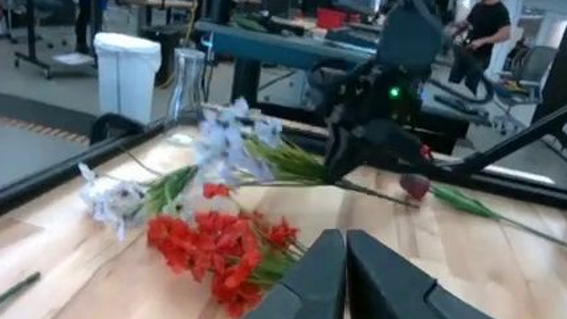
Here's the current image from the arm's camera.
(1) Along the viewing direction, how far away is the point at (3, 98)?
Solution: About 329.3 centimetres.
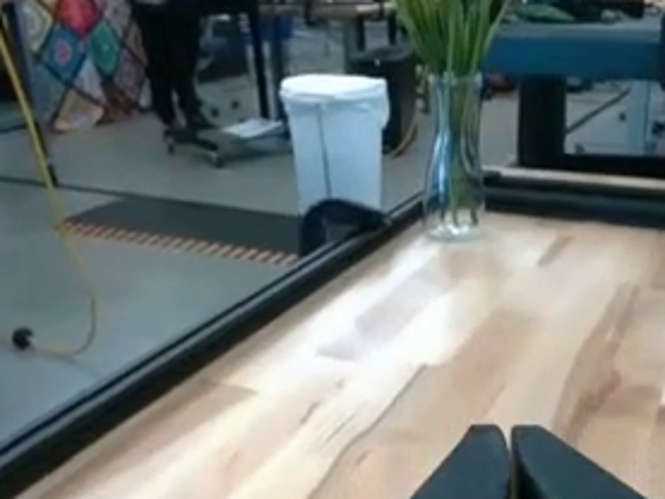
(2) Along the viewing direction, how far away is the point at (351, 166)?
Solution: About 322.2 centimetres.
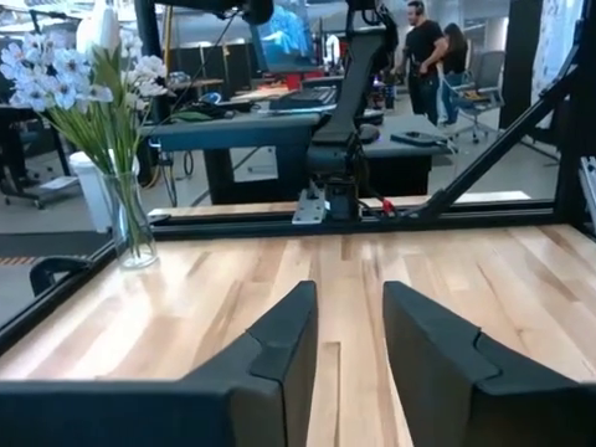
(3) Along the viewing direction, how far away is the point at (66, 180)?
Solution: About 404.0 centimetres.
